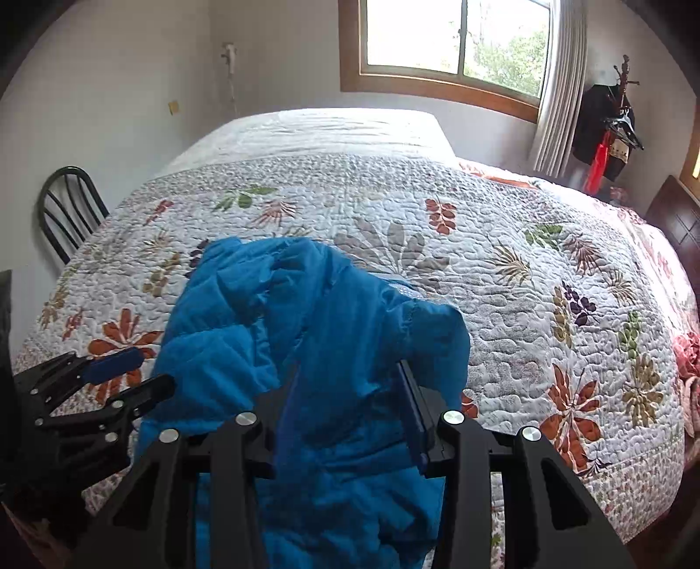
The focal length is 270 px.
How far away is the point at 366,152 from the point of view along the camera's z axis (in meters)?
0.595

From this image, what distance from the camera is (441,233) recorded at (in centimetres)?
37.8

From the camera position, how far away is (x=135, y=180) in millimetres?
1032

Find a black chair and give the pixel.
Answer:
(66, 209)

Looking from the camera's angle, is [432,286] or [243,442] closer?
[243,442]

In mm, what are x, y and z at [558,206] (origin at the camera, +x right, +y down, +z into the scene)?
(478, -211, 452)

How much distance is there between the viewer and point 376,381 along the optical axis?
142mm

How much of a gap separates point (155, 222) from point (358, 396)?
578mm

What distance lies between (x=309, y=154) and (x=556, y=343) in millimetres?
641

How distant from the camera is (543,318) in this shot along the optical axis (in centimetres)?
27.6

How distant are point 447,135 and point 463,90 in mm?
384

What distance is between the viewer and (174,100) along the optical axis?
1073 millimetres

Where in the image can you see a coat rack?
(613, 126)

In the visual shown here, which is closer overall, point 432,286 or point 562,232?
point 432,286

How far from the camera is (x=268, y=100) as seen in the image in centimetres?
148.0

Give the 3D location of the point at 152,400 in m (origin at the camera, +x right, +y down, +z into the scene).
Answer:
(-0.123, 0.064, 0.126)

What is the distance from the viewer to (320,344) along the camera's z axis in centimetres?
15.3

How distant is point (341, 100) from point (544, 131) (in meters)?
1.462

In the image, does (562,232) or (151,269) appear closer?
(151,269)
